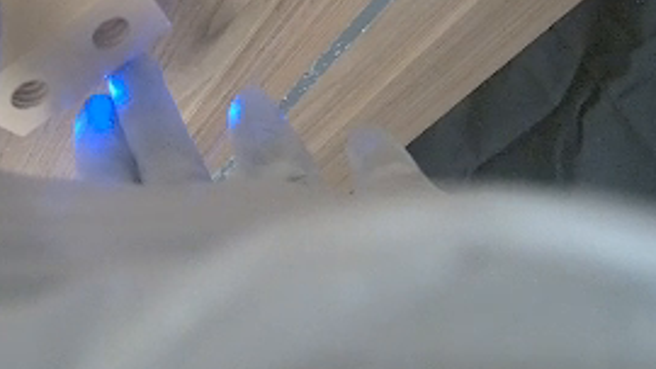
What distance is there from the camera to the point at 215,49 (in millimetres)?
238

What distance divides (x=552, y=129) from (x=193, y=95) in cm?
36.4

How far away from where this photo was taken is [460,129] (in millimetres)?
562

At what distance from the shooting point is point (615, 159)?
513 mm

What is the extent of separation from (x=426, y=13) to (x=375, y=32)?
3.7cm

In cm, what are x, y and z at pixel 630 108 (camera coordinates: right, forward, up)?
(22.1, 50.4, 5.7)

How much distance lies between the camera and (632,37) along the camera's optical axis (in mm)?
497

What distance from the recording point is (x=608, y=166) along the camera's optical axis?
1.691 feet

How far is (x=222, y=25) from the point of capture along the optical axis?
0.747 ft

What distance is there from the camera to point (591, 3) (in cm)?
50.4

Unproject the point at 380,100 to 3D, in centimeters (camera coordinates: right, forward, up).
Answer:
(3.3, 42.8, 5.8)

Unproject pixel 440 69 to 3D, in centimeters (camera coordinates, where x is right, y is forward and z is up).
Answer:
(7.7, 44.3, 8.1)

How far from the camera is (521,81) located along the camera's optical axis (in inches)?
21.06

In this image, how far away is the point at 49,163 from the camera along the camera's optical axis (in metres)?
0.23
